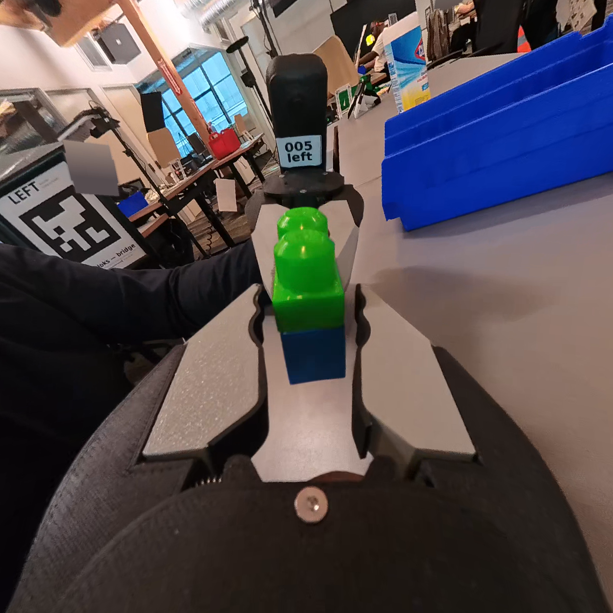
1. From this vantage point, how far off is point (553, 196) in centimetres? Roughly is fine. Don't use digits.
thirty centimetres
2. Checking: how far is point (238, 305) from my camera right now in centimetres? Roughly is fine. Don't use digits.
eleven centimetres
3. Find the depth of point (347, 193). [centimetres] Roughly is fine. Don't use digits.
twenty-four centimetres
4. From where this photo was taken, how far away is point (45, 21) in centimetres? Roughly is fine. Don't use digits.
three hundred seventy-five centimetres
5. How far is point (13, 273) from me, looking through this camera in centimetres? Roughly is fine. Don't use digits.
thirty-five centimetres
